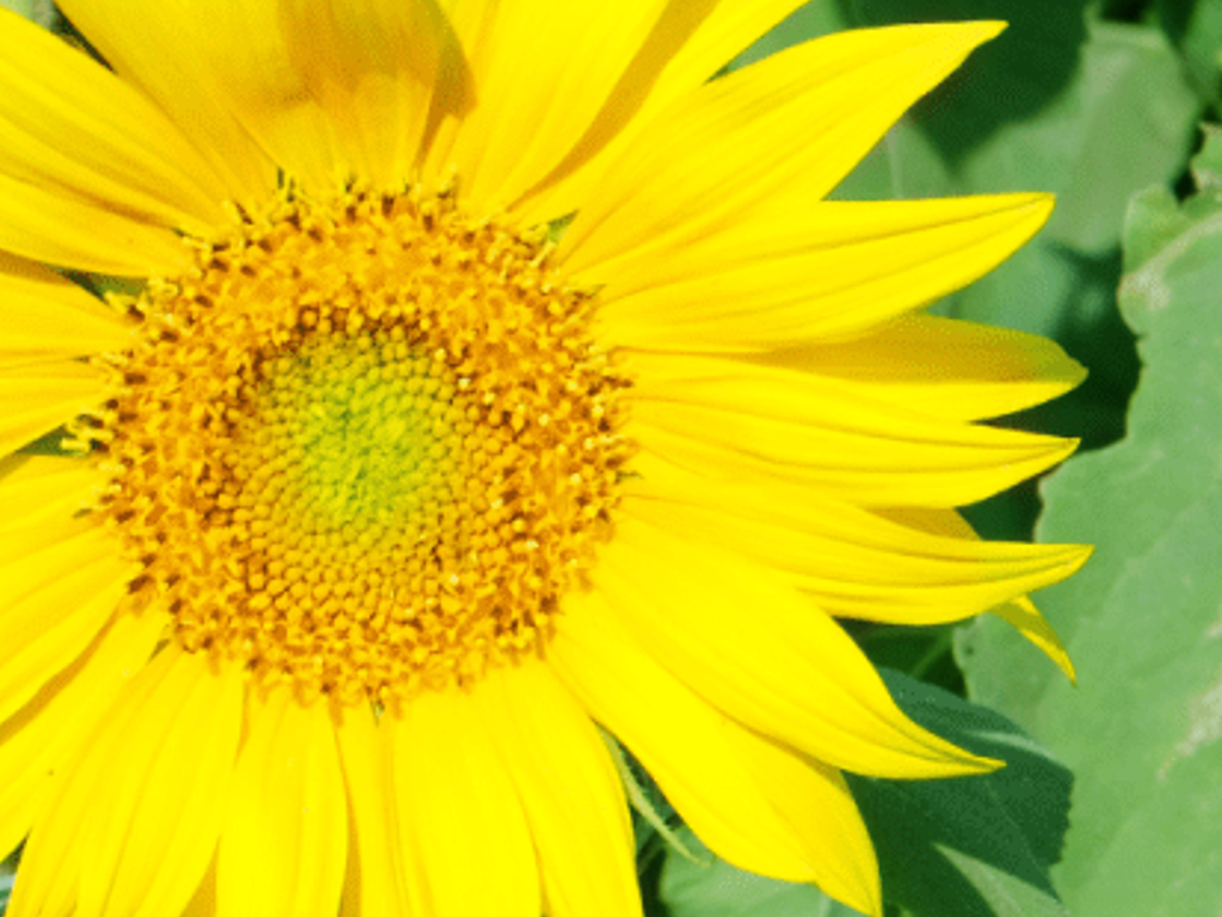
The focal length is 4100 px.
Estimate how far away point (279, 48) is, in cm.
54.2
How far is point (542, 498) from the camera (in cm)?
57.0
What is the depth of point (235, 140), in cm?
55.7
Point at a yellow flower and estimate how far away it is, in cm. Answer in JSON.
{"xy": [353, 427], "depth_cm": 58.5}
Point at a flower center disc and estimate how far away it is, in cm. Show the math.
Pixel: (362, 451)
Endpoints: (102, 510), (616, 377)
Size in pixels = √((616 − 102)² + (510 − 377)²) = 531 px
Physical size ≈ 7.5 cm
Distance from the camera = focal length × physical size / size in pixels = 4100 × 7.5 / 531 = 57.9 cm
